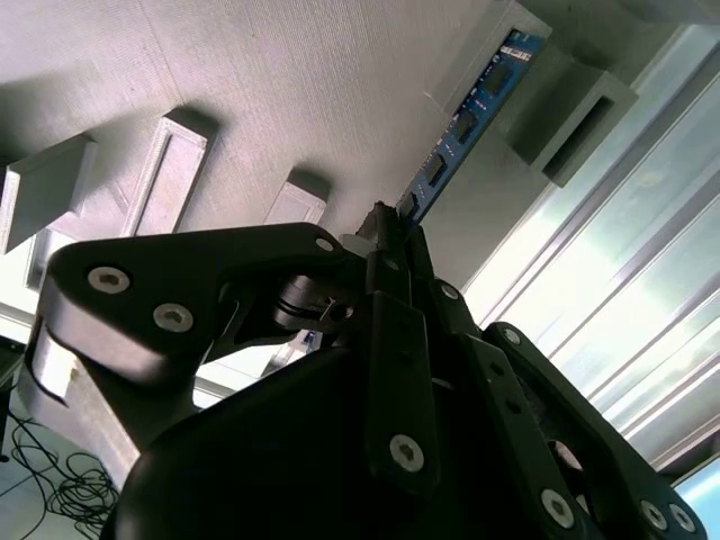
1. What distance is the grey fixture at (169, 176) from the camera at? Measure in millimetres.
approximately 162 millimetres
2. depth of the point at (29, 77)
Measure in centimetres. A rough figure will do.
approximately 15 centimetres
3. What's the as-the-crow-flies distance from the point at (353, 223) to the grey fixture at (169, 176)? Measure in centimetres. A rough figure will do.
approximately 7 centimetres
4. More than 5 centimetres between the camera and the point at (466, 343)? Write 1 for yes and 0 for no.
1
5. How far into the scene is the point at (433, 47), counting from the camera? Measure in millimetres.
approximately 149 millimetres
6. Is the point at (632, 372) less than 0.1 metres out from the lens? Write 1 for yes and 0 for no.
0
